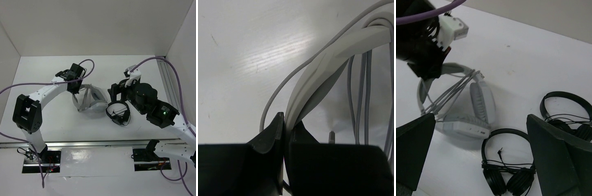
the point at x=514, y=128 camera range: 48.0cm
nearer of the point at x=584, y=56 and the point at x=520, y=131: the point at x=520, y=131
range the point at x=584, y=56 to the point at x=535, y=66: 18.8cm
the point at x=412, y=51 camera range: 28.8cm
Distance (the point at x=520, y=131, the point at x=480, y=10): 57.5cm
the point at x=480, y=10 distance from viewpoint: 71.9cm
the point at x=585, y=90 distance to camera: 53.6cm
